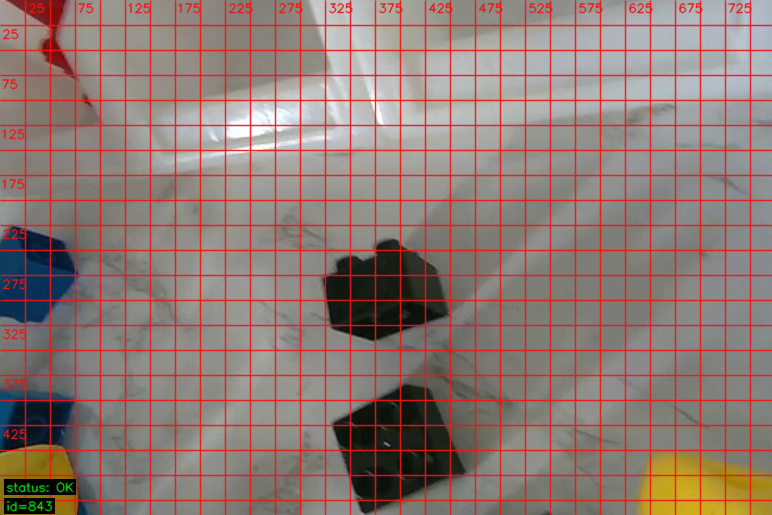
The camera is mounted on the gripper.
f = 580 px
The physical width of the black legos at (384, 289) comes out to 4.1 centimeters.
